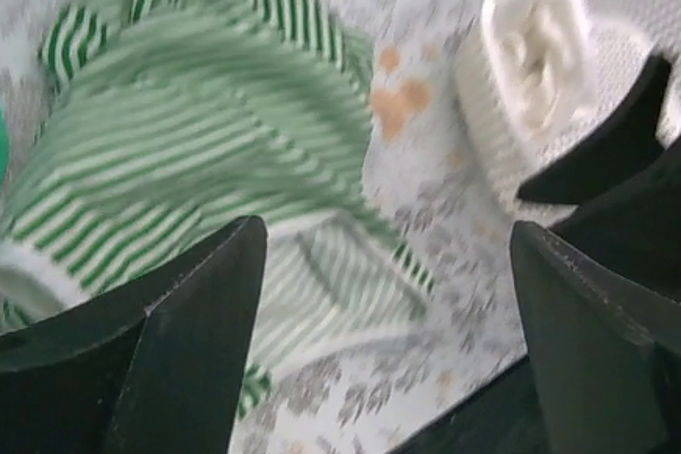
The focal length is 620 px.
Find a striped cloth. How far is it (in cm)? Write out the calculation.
Position in the image: (211, 88)
Edges: (40, 133), (391, 224)
Span in the image = √((391 - 40)² + (224 - 133)²) = 363 px
Real span ≈ 24.1 cm
Depth = focal length × real span / span in the image = 620 × 24.1 / 363 = 41.2 cm
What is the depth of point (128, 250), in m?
0.338
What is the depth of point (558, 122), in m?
0.537
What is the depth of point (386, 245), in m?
0.463
